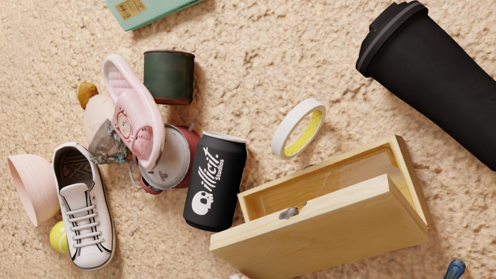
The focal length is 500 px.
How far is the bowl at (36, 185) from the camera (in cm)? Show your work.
Edge pixels: (24, 154), (47, 221)
Actual size across the view: about 14.1 cm
Apparent size = sqrt((47 - 24)^2 + (221 - 154)^2) = 71 px
Distance from the camera = focal length * actual size / apparent size = 500 * 14.1 / 71 = 99.3 cm
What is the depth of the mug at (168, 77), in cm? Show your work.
Edge pixels: (168, 50), (168, 105)
Actual size across the view: about 9.2 cm
Apparent size = 105 - 50 = 55 px
Distance from the camera = focal length * actual size / apparent size = 500 * 9.2 / 55 = 83.6 cm
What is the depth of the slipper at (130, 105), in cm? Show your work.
Edge pixels: (104, 59), (158, 159)
Actual size across the view: about 18.3 cm
Apparent size = sqrt((158 - 104)^2 + (159 - 59)^2) = 114 px
Distance from the camera = focal length * actual size / apparent size = 500 * 18.3 / 114 = 80.3 cm
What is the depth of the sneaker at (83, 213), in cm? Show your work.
Edge pixels: (70, 142), (98, 269)
Actual size across the view: about 23.7 cm
Apparent size = sqrt((98 - 70)^2 + (269 - 142)^2) = 130 px
Distance from the camera = focal length * actual size / apparent size = 500 * 23.7 / 130 = 91.2 cm
